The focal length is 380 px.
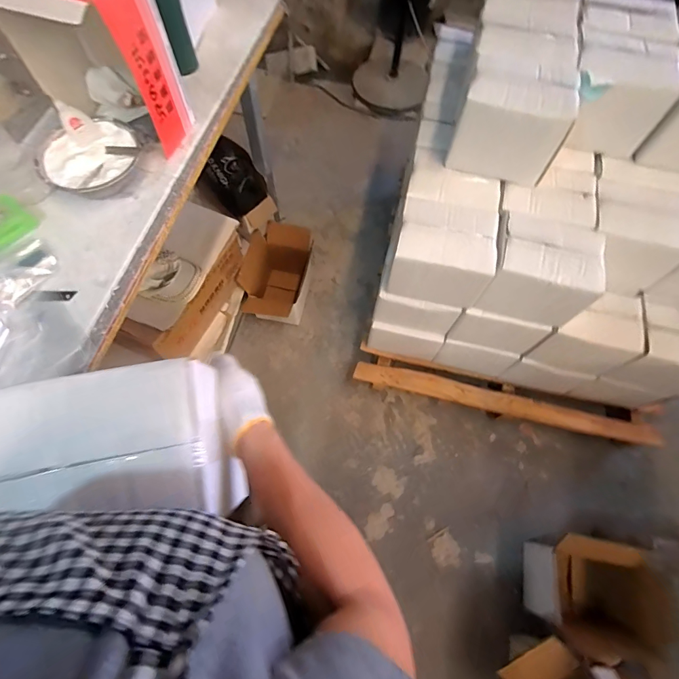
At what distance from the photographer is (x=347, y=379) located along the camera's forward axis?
53.94 inches

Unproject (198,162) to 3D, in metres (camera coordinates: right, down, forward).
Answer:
(-0.265, -0.333, 0.718)

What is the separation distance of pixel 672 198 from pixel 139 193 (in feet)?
3.983

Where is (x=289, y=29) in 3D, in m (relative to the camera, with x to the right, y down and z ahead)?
(-0.285, -1.762, 2.176)

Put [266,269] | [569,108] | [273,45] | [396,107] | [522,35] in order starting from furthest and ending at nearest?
[273,45] > [396,107] > [266,269] > [522,35] > [569,108]

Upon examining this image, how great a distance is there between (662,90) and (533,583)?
1.268 meters

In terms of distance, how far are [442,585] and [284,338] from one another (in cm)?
93.6

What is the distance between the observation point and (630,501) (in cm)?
122.9

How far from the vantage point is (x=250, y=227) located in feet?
4.244

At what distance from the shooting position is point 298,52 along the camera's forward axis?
6.903 ft

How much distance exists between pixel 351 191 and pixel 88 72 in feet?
4.038

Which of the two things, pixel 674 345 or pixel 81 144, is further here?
pixel 674 345

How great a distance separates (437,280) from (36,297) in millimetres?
769

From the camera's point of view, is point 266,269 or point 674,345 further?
point 266,269

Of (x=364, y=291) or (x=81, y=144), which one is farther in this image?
(x=364, y=291)

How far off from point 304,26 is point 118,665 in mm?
2856

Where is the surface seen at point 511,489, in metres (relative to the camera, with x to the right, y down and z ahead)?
(0.552, 0.481, 1.228)

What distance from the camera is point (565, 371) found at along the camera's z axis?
114.4 cm

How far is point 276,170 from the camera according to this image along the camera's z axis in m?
1.802

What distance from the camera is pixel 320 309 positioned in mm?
1479

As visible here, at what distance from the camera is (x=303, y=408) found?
135.2cm

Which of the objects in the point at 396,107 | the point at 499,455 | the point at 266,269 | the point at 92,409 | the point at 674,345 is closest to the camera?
the point at 92,409

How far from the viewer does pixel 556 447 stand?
1.323m
